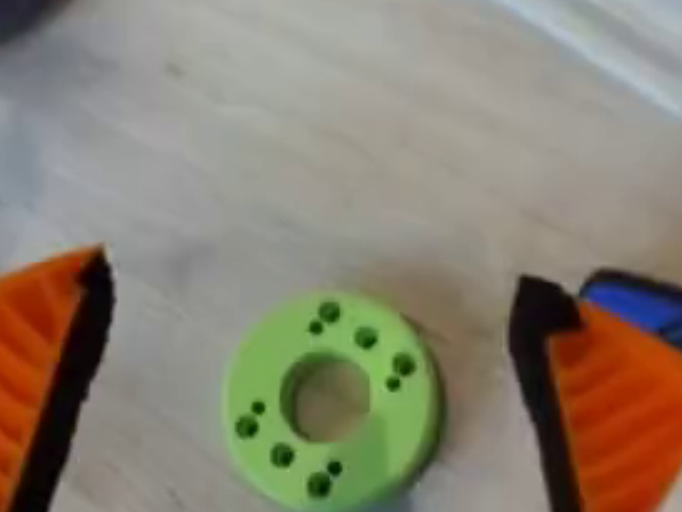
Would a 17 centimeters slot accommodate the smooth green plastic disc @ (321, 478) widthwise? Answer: Yes
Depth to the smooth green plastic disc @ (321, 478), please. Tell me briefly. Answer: It's 36.4 centimeters away.
